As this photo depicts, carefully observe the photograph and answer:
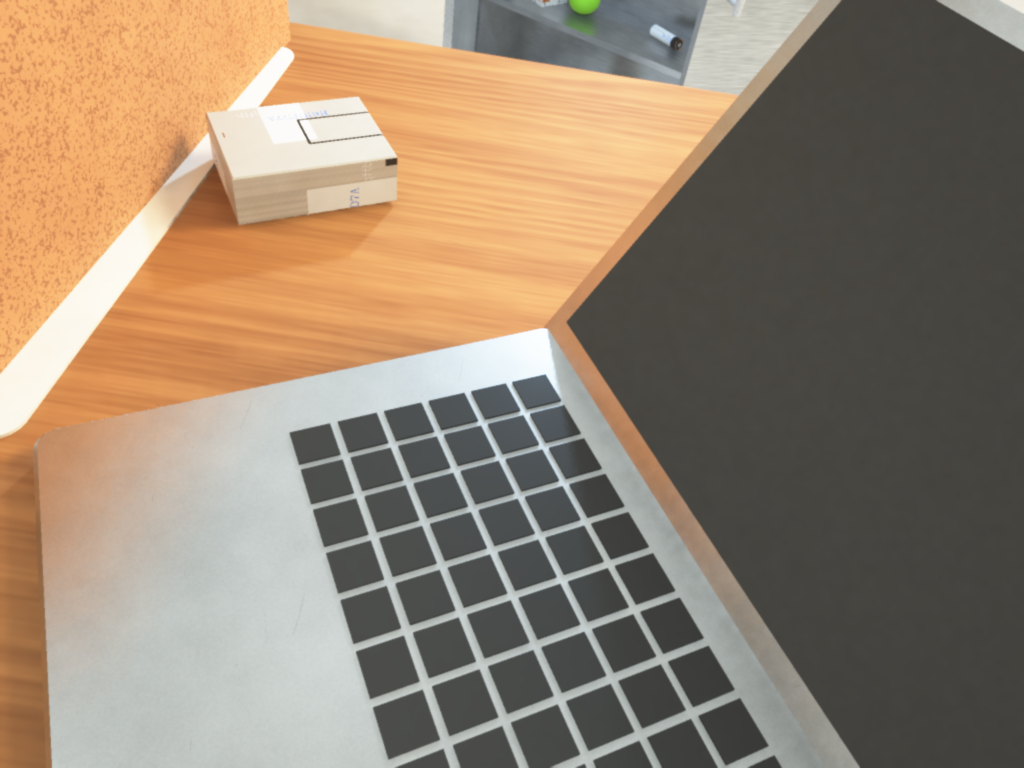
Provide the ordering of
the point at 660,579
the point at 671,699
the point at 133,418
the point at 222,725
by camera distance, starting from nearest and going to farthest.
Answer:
the point at 222,725
the point at 671,699
the point at 660,579
the point at 133,418

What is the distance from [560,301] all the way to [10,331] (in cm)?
24.4

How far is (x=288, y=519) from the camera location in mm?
288

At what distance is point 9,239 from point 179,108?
147 mm

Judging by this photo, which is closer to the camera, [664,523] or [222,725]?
[222,725]

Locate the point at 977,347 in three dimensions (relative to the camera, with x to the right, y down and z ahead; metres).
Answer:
(0.140, -0.011, 0.242)

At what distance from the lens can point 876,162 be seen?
276mm

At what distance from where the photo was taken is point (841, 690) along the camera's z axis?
25.0cm

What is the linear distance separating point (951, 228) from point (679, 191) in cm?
11.0

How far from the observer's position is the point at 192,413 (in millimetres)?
316

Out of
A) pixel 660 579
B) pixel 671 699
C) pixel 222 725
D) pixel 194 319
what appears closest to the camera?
pixel 222 725

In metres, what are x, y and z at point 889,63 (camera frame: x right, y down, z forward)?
(0.131, -0.111, 0.279)

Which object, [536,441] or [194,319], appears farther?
[194,319]

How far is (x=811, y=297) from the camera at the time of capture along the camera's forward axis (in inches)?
11.14

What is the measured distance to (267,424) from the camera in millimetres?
316

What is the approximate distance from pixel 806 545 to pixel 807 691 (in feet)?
0.151

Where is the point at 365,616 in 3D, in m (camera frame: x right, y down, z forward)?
(-0.048, 0.076, 0.265)

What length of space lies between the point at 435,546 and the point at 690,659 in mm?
95

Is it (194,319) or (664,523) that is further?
(194,319)

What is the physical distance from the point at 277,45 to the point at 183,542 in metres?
0.397

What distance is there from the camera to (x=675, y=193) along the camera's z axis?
0.336 metres

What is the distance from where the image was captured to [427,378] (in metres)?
0.344

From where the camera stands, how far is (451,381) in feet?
1.129
